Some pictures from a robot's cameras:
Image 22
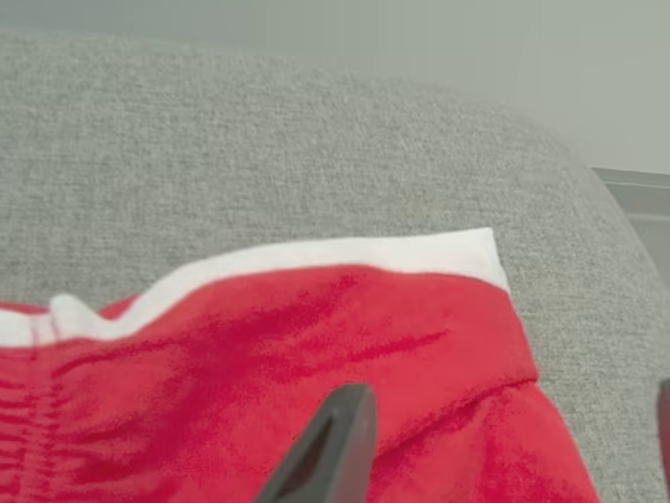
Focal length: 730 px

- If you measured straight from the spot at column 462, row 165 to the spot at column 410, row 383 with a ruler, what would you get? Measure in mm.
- About 137 millimeters
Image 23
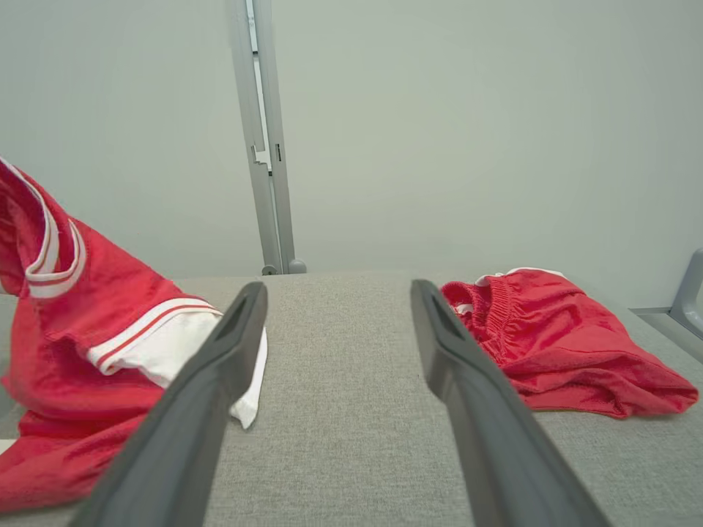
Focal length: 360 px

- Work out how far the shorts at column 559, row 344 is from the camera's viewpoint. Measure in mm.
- About 288 millimeters
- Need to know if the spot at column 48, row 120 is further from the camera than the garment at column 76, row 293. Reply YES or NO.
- YES
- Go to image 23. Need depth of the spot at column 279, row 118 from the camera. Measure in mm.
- About 709 millimeters
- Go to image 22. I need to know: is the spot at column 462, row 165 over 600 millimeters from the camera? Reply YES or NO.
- NO
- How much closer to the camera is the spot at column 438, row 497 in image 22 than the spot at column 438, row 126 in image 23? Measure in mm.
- 590 millimeters
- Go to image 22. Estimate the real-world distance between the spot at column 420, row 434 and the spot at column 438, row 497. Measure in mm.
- About 15 millimeters
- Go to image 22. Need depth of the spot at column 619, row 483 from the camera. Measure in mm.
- About 188 millimeters
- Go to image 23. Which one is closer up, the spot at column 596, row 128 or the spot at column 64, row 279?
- The spot at column 64, row 279
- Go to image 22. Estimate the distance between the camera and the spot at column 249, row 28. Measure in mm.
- About 617 millimeters
